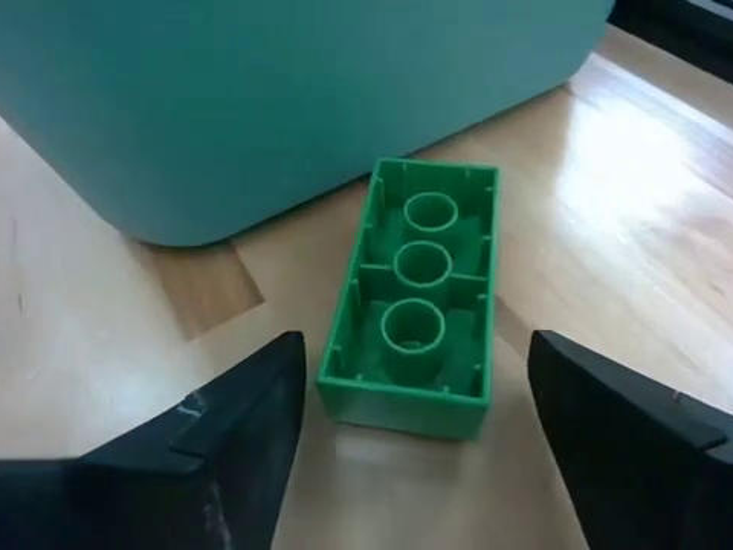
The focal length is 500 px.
The range from the camera to the spot at pixel x=726, y=29 is 17cm.
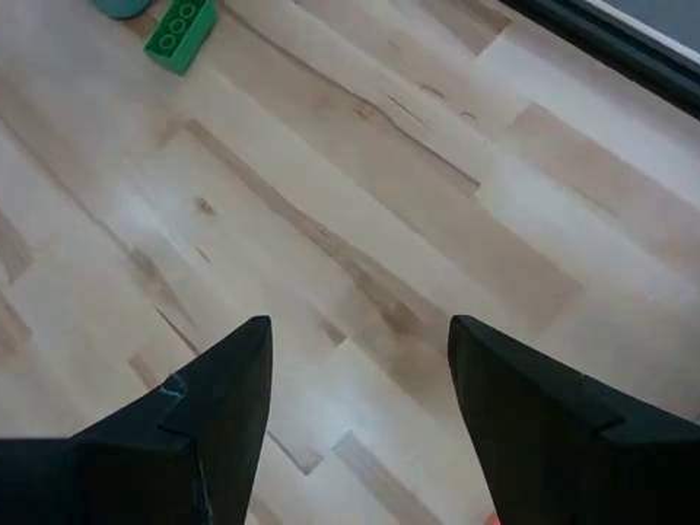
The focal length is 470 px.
The range from the camera to the spot at pixel x=578, y=401 is 7cm.
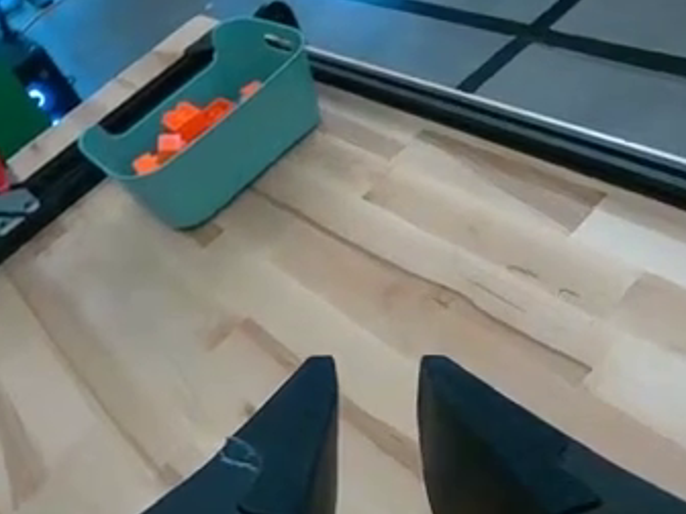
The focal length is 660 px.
The range from the camera to the spot at pixel x=544, y=164 is 50cm.
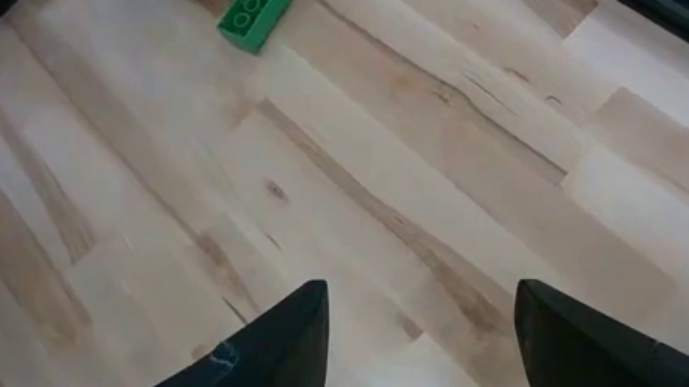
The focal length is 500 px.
The range from the camera to the spot at pixel x=95, y=54 is 49cm.
